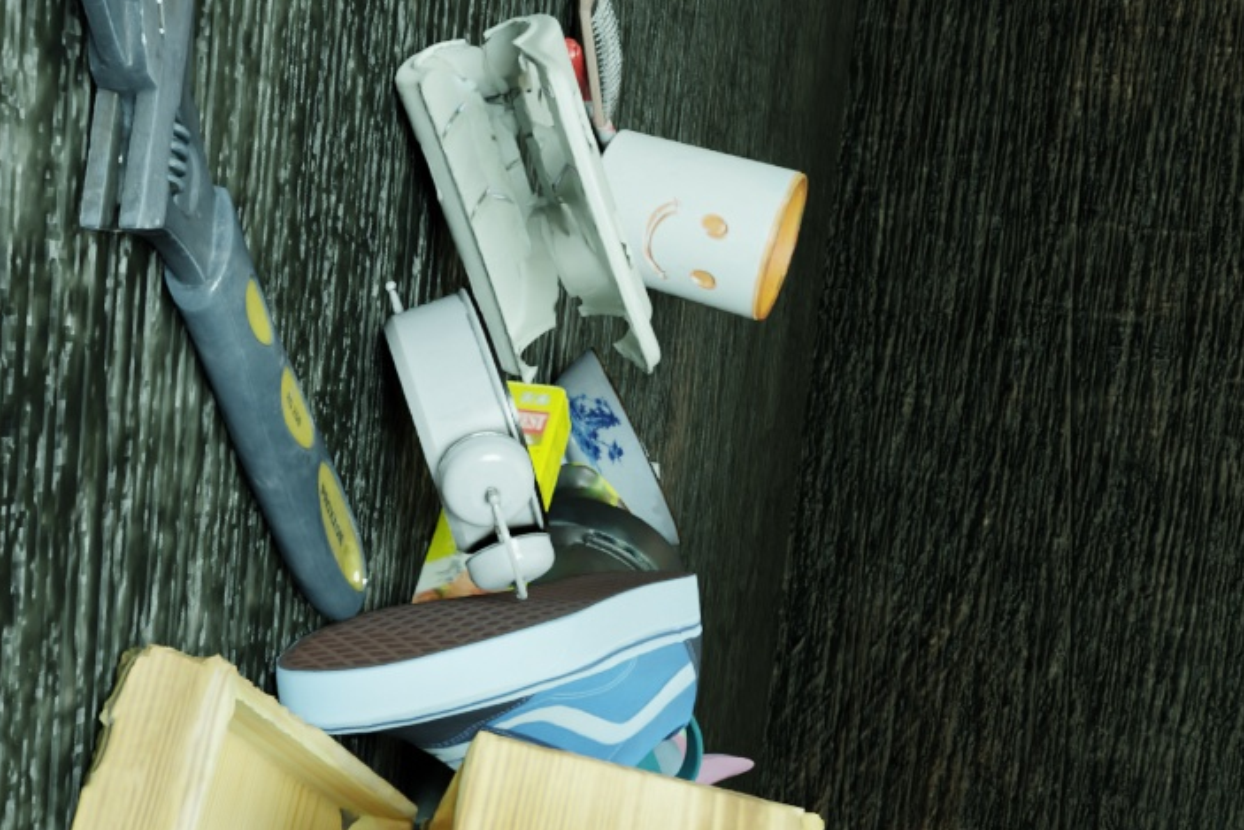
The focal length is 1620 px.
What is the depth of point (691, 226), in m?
0.858
